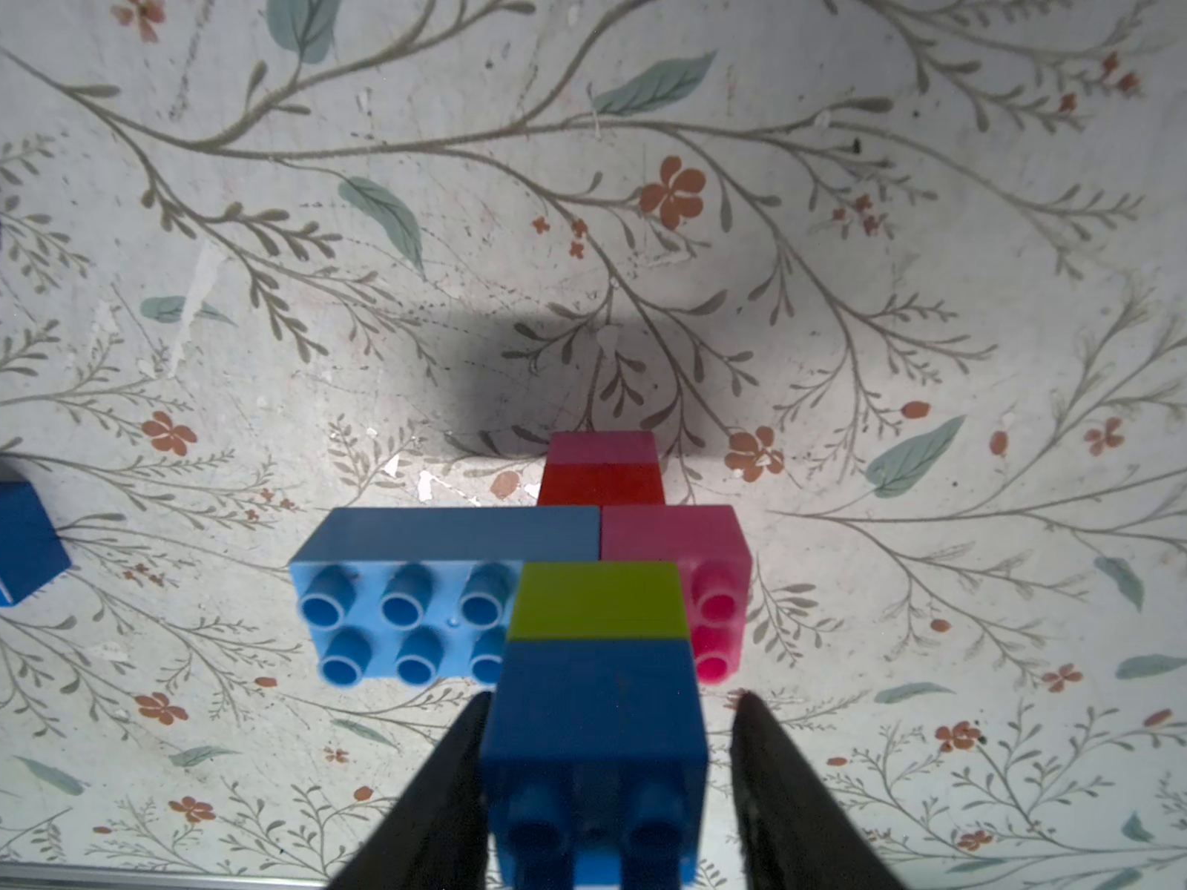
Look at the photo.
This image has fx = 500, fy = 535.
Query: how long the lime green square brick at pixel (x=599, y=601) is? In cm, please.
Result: About 3.1cm, I think.
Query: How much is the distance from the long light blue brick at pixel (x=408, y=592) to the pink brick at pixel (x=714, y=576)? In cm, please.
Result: Close to 6.2cm.
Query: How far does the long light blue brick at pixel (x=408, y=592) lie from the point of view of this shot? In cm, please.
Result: I'd say 10.0cm.
